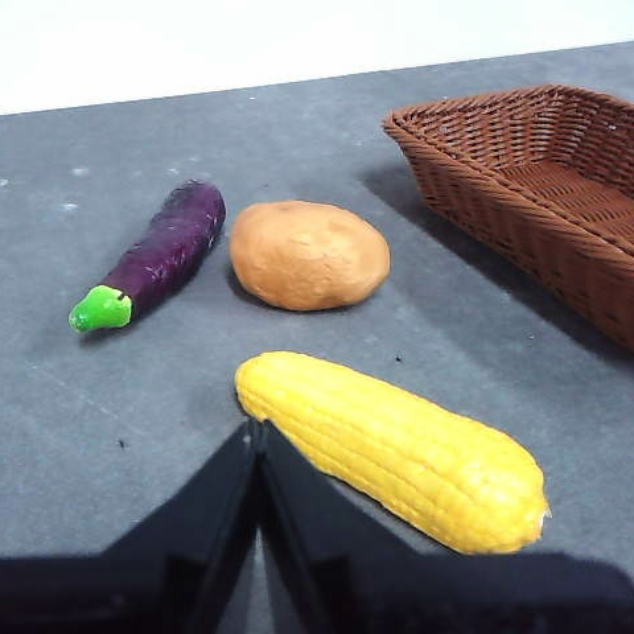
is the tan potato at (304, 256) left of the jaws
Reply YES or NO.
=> NO
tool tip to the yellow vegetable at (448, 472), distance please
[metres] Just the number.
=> 0.102
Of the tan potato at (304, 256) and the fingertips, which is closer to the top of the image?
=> the tan potato at (304, 256)
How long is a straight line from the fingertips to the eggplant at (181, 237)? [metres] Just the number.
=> 0.251
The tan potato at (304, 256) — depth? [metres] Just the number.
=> 0.322
